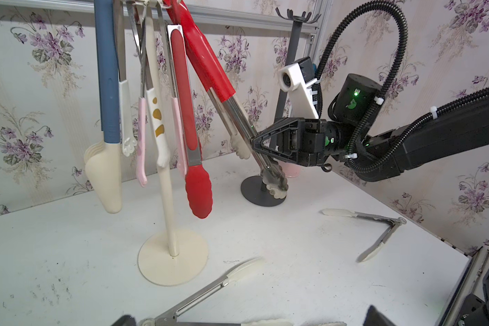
end effector to the cream post rack near (x=186, y=265) axial:
29.5 cm
the cream post rack near (x=186, y=265) sideways correction:
left: 13.3 cm
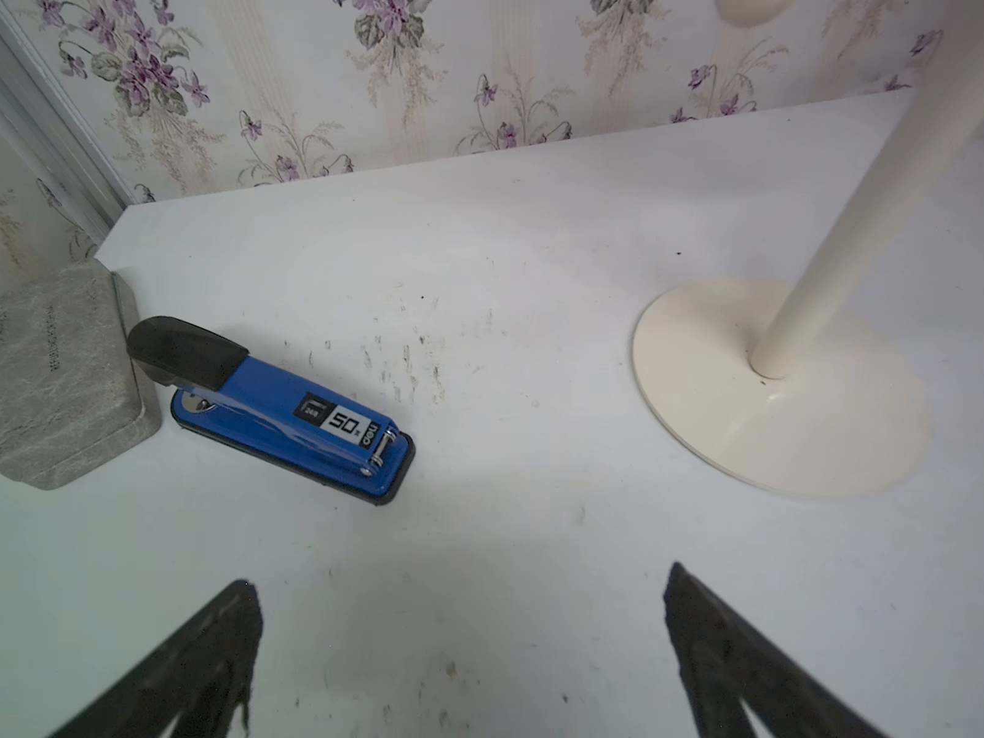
end effector to the grey case near (x=59, y=371) axial:
14.8 cm
the grey case near (x=59, y=371) sideways correction:
left: 23.3 cm
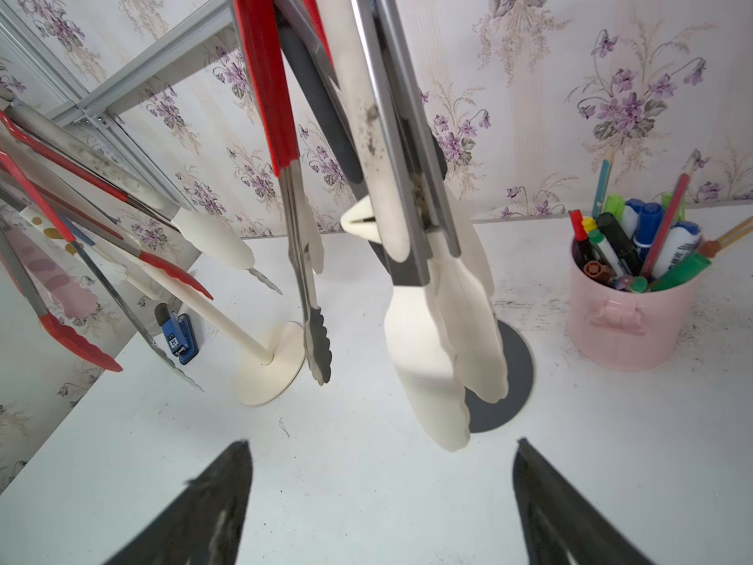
end effector to the dark rack near (x=519, y=361) axial:
22.1 cm
the dark rack near (x=519, y=361) sideways correction:
right: 16.0 cm
